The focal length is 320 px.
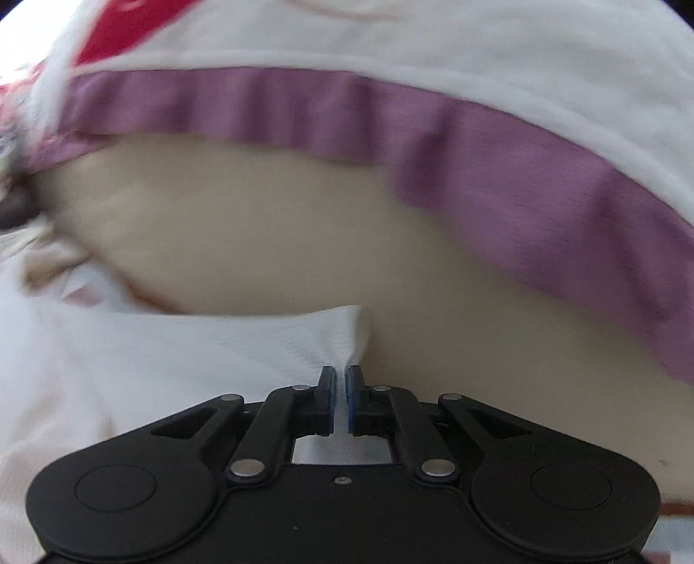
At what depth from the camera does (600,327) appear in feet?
0.404

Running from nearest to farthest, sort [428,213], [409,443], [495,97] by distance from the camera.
1. [409,443]
2. [495,97]
3. [428,213]

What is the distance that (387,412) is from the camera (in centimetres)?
9.5

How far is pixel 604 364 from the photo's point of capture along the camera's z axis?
0.129 meters

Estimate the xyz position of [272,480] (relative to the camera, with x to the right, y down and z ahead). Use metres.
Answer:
(-0.012, 0.034, 0.054)

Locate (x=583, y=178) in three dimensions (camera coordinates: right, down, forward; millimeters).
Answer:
(90, -45, 86)

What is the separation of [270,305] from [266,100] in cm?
14.2

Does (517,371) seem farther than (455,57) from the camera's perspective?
Yes

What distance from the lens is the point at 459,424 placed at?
3.04 inches

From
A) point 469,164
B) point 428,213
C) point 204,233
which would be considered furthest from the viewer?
point 204,233

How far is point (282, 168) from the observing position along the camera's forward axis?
0.174 meters

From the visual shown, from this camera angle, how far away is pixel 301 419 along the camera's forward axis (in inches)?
3.77

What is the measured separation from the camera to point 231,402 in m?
0.089

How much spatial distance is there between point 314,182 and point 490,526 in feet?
0.560

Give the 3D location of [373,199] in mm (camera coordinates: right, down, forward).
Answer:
(19, -52, 158)

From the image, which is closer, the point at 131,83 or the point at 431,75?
the point at 431,75

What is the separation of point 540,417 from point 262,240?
0.714 feet

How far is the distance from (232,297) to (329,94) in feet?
0.568

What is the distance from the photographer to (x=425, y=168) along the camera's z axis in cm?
13.4

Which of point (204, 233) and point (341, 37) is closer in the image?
point (341, 37)

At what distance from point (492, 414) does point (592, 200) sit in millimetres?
85

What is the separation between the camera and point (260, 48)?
13.0cm
